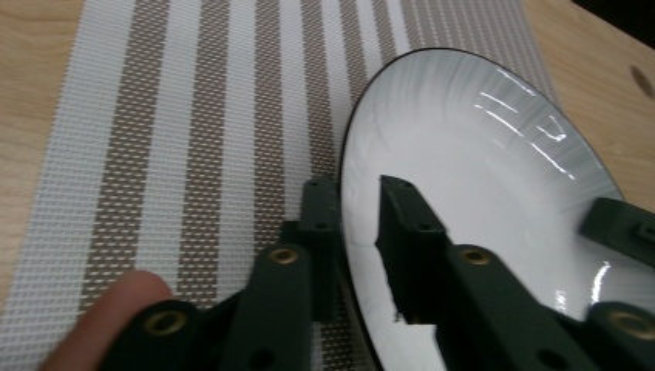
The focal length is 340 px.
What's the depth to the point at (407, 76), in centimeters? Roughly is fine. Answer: ~14 centimeters.
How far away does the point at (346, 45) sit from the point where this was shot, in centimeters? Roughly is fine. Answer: ~17 centimeters.
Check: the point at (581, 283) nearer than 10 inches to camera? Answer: Yes.
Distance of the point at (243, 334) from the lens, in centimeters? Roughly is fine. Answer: ~5 centimeters.
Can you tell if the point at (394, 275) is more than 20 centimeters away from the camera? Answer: No.
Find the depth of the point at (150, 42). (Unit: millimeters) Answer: ~119 millimeters.
